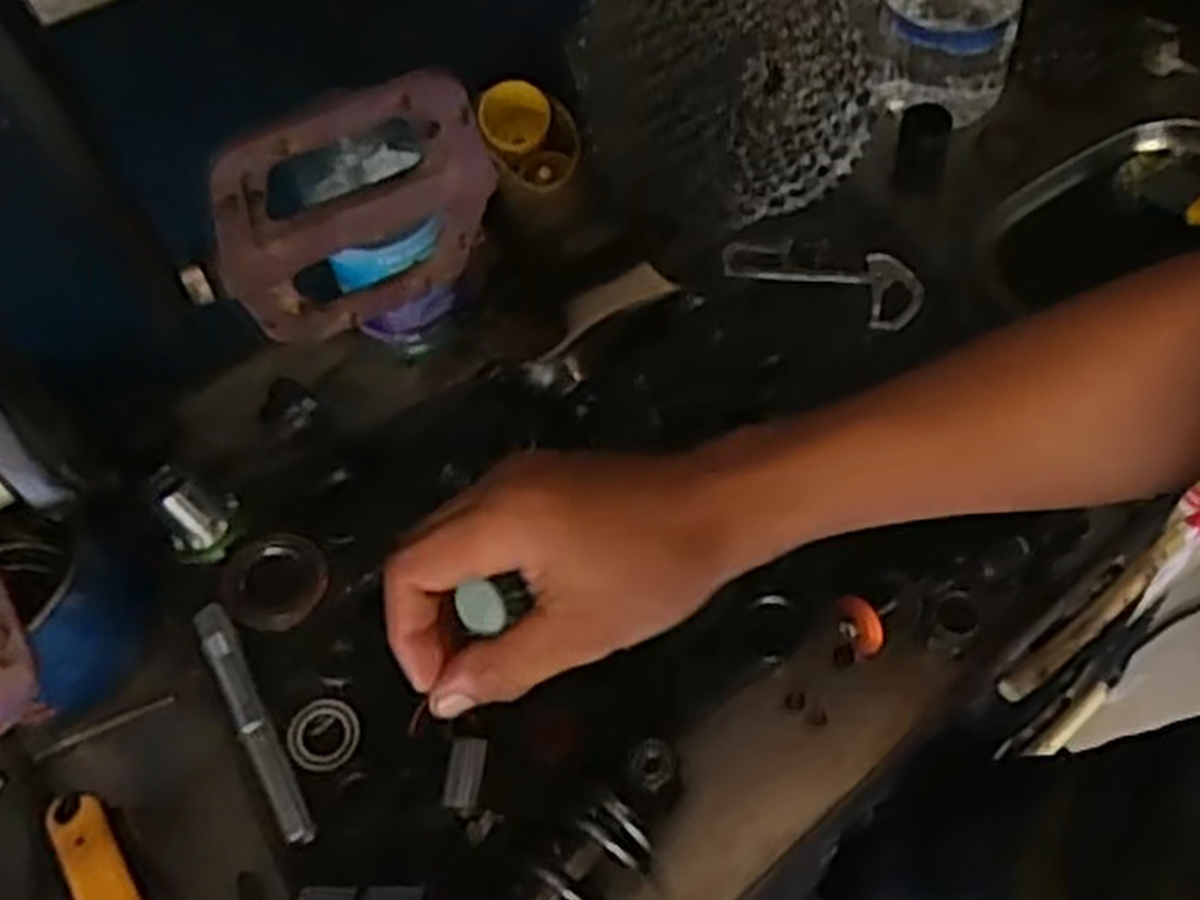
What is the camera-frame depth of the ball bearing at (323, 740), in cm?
55.0
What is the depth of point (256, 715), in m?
0.544
